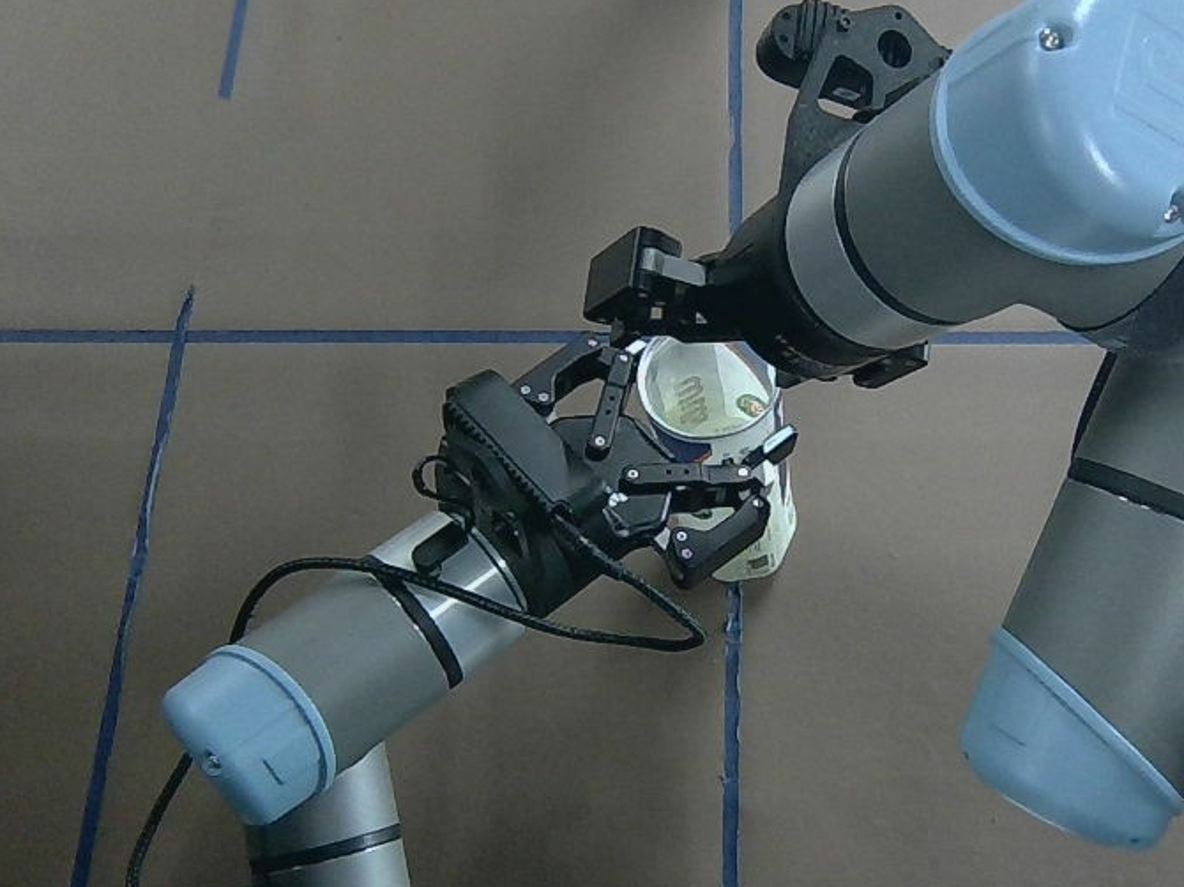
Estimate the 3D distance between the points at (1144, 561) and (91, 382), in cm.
78.9
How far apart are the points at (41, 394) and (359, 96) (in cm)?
32.3
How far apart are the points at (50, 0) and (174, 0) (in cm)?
10.0
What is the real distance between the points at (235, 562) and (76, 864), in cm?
20.6
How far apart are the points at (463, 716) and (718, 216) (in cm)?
40.9
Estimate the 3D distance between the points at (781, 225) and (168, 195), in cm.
67.2
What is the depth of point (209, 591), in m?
0.82
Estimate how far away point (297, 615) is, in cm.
54.9
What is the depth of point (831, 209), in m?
0.41
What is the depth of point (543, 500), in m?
0.53
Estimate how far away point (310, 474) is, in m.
0.86
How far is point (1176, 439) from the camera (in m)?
0.38
